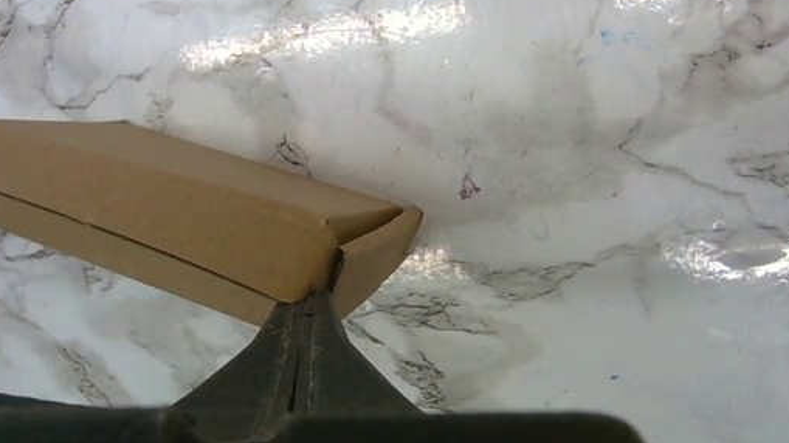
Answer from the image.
the partly brown cardboard box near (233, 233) horizontal side vs hand: Left
forward gap from fingertips along the tool axis to the partly brown cardboard box: 14 mm
